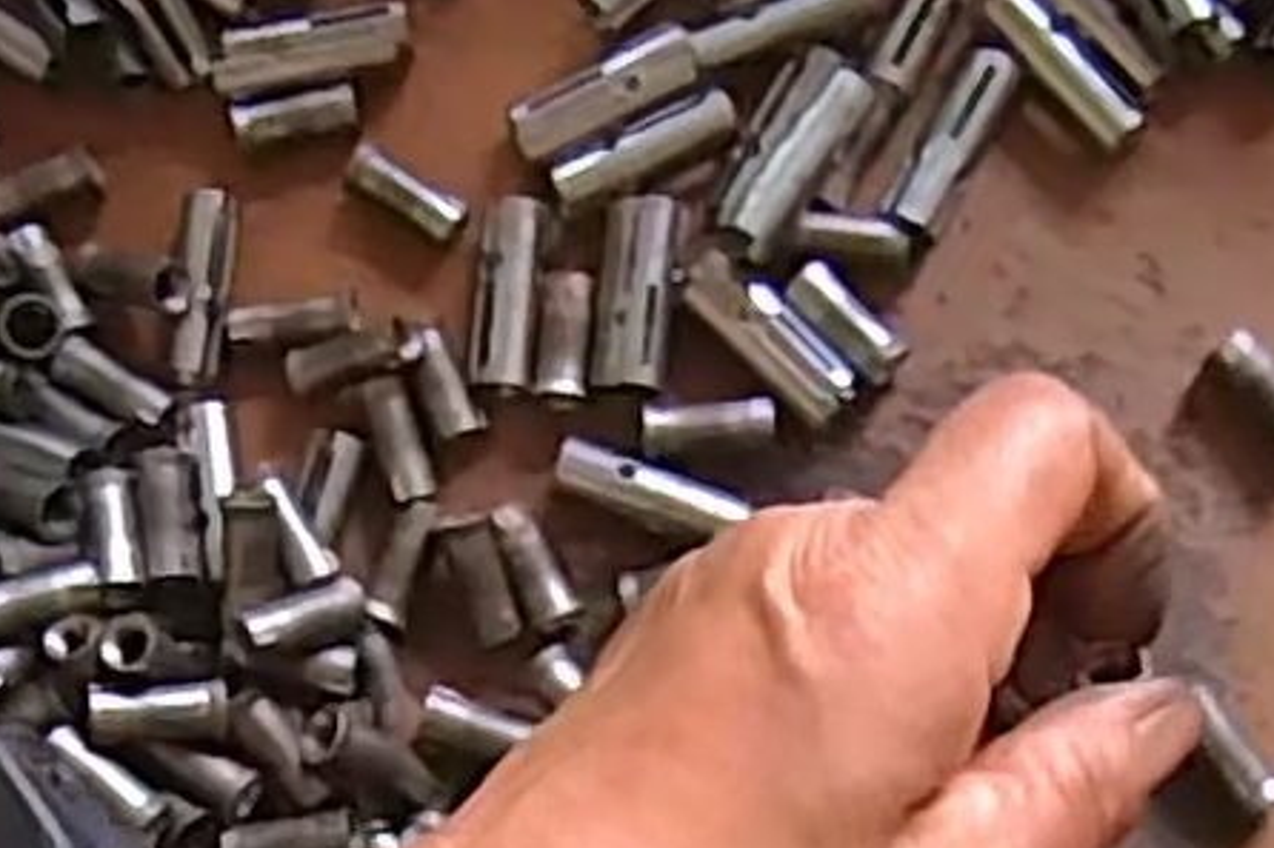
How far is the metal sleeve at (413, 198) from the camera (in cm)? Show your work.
Edges: (349, 157), (463, 229)
True size ≈ 2.6 cm
Size in pixels = √((463 − 349)² + (229 − 157)²) = 135 px
Focal length ≈ 1860 px
Distance from the camera = focal length × true size / size in pixels = 1860 × 2.6 / 135 = 35.8 cm
